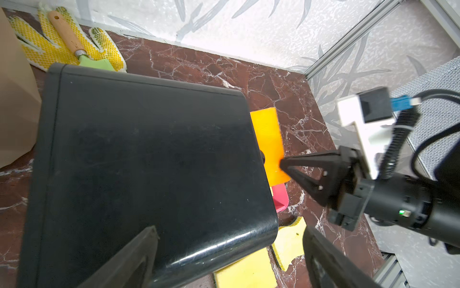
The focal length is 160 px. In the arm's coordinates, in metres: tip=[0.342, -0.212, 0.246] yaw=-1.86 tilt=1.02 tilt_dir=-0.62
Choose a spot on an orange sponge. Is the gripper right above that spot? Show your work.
Orange sponge: at (264, 117)
Spot straight below the gripper: (201, 233)
Error right in the image: about 0.100 m
Error up in the image: about 0.153 m
Image right, in the arm's axes = (cos(yaw), sin(yaw)) = (cos(-1.86), sin(-1.86)) = (-0.285, -0.958)
Image up, in the arm's axes = (-sin(yaw), cos(yaw)) = (0.958, -0.285)
Move = error right * image right + error up * image up = 0.100 * (-0.285, -0.958) + 0.153 * (0.958, -0.285) = (0.118, -0.139) m
New position = tip + move = (0.342, -0.212) + (0.118, -0.139) = (0.460, -0.351) m
Distance to move = sqrt(0.118^2 + (-0.139)^2) = 0.182 m
Lined up (within 0.02 m)? 0.182 >= 0.02, so no
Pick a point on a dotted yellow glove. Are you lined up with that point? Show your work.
Dotted yellow glove: at (45, 51)
Spot straight below the gripper: (201, 233)
Error right in the image: about -0.248 m
Error up in the image: about 0.262 m
Image right, in the arm's axes = (cos(yaw), sin(yaw)) = (cos(-1.86), sin(-1.86)) = (-0.285, -0.958)
Image up, in the arm's axes = (-sin(yaw), cos(yaw)) = (0.958, -0.285)
Move = error right * image right + error up * image up = -0.248 * (-0.285, -0.958) + 0.262 * (0.958, -0.285) = (0.322, 0.163) m
New position = tip + move = (0.342, -0.212) + (0.322, 0.163) = (0.664, -0.049) m
Distance to move = sqrt(0.322^2 + 0.163^2) = 0.361 m
Lined up (within 0.02 m)? 0.361 >= 0.02, so no
